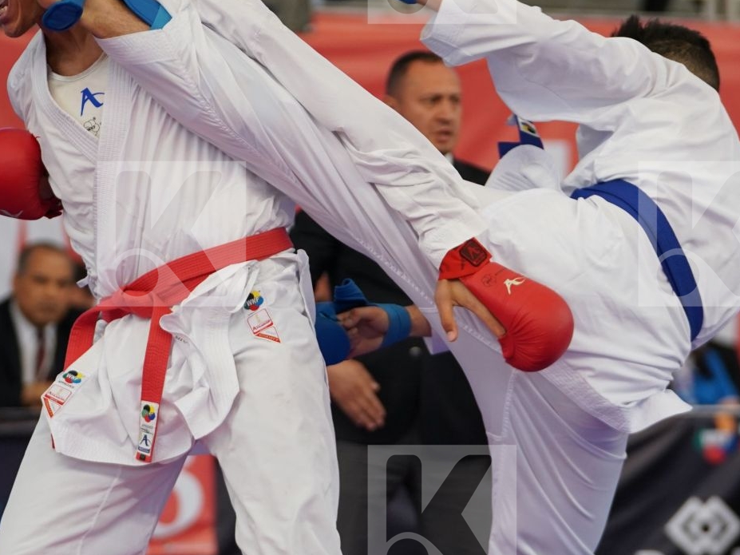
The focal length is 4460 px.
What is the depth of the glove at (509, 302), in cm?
680.0
